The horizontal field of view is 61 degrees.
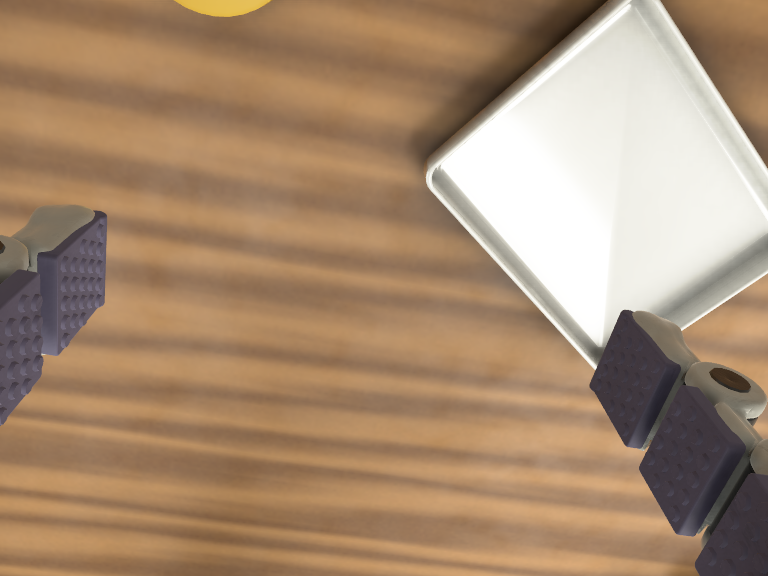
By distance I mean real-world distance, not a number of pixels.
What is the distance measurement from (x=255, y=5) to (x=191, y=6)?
1.14 inches

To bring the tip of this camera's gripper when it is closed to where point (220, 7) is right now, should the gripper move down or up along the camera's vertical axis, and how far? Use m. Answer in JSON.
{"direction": "up", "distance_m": 0.130}

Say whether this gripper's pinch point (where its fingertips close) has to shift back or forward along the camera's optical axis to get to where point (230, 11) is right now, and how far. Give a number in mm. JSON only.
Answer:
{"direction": "forward", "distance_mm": 144}

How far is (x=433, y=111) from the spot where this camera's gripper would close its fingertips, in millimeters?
222

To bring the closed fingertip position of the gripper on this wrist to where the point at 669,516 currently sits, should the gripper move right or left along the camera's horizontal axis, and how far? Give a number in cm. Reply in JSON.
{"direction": "right", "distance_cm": 5.7}

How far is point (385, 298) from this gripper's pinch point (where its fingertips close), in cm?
24.9

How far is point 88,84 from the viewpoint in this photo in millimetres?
336

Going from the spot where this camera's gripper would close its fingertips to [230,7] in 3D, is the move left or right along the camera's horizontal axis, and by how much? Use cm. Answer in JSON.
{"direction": "left", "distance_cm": 6.5}

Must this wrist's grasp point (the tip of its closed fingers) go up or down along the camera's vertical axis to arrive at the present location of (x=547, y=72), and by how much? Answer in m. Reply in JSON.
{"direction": "up", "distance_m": 0.110}

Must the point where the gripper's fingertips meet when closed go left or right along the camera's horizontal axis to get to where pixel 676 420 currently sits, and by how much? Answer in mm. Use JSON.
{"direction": "right", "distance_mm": 60}

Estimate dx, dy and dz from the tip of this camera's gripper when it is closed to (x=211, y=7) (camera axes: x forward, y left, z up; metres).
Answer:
(0.143, 0.074, 0.130)

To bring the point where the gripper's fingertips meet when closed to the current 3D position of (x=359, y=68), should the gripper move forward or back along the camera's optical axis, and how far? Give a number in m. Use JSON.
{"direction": "forward", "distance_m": 0.186}

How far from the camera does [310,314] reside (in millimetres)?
402

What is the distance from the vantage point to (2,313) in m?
0.10

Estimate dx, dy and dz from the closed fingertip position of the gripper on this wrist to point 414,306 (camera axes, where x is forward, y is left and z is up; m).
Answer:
(0.252, -0.023, -0.008)

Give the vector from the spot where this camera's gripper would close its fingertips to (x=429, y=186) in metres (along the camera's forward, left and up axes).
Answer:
(0.194, -0.028, 0.057)

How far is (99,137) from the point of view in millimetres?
348

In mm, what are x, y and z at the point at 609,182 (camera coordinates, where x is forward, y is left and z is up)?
(364, -127, 59)
